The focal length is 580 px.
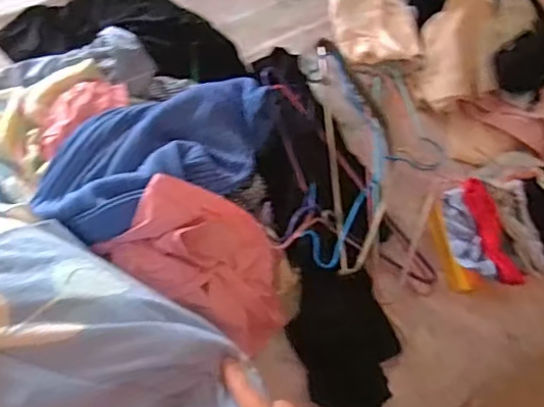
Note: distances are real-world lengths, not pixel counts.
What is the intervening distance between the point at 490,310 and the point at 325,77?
45.4 centimetres

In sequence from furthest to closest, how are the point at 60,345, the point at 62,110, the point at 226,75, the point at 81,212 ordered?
the point at 226,75, the point at 62,110, the point at 81,212, the point at 60,345

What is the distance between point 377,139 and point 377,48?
18.1 centimetres

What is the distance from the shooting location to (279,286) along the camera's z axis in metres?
0.880

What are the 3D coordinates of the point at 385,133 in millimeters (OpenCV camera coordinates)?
(188, -124, 997)

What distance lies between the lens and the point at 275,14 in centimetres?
109.0

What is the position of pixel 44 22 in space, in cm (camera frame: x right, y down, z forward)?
(-40.4, -32.0, 95.8)

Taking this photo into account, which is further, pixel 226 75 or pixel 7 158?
pixel 226 75

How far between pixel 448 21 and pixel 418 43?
0.254 ft

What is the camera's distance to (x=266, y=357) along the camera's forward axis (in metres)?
0.867

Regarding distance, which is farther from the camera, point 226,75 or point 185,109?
point 226,75

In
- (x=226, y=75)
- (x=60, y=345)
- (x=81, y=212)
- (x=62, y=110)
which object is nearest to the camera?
(x=60, y=345)

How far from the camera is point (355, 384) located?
869 millimetres

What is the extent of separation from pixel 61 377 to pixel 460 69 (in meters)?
0.816

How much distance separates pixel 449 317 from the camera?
95.1 centimetres

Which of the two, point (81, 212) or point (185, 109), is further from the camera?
point (185, 109)

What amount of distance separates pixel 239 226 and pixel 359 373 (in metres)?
0.277

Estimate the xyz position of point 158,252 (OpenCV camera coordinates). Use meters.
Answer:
(-0.150, 0.061, 0.758)

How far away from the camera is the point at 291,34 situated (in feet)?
3.506

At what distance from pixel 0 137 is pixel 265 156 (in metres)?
0.418

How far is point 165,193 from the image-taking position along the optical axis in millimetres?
739

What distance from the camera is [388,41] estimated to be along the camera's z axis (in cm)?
104.5

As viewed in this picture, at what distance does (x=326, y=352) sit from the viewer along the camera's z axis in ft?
2.882
